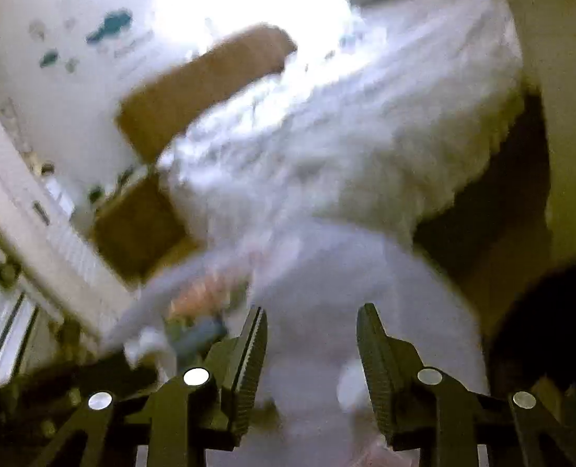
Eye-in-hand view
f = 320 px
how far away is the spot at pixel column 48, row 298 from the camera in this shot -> Roughly 82.1cm.
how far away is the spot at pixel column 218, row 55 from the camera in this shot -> Roughly 224.5cm.
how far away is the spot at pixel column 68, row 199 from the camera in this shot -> Roughly 200.6cm.
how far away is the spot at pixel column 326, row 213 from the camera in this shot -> Roughly 58.2cm.
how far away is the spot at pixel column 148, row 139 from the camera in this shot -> Roughly 216.0cm.
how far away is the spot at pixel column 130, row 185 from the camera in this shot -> Roughly 198.0cm.
